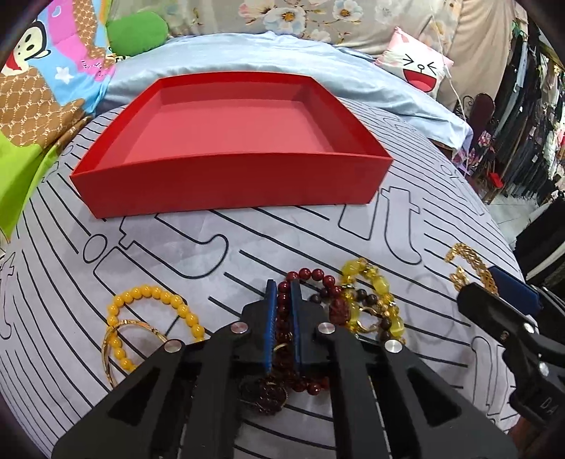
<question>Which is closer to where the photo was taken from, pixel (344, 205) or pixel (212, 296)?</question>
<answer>pixel (212, 296)</answer>
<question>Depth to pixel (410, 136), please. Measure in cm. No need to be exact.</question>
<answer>31</answer>
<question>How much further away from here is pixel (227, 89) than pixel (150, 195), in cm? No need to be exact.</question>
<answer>14</answer>
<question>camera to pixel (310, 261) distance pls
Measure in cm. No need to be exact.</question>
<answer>14</answer>
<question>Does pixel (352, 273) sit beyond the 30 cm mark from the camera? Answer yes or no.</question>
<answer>No</answer>
